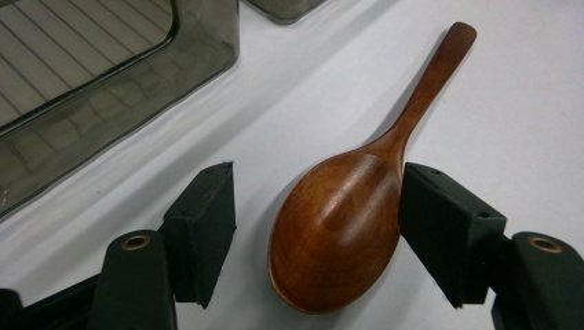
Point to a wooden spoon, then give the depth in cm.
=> (345, 227), 9.2 cm
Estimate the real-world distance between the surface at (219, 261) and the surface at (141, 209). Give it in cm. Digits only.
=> 4.9
